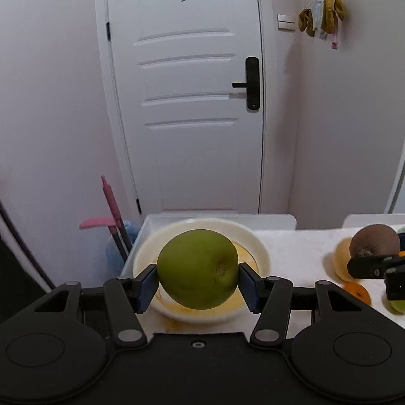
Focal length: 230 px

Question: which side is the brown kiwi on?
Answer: right

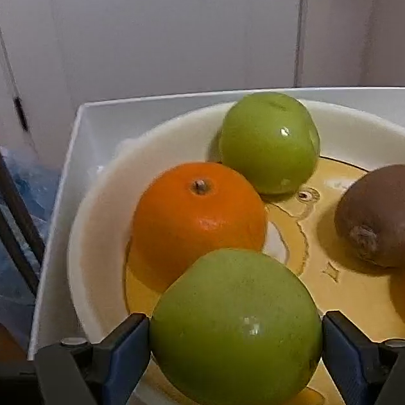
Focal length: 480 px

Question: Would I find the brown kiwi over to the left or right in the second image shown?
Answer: right

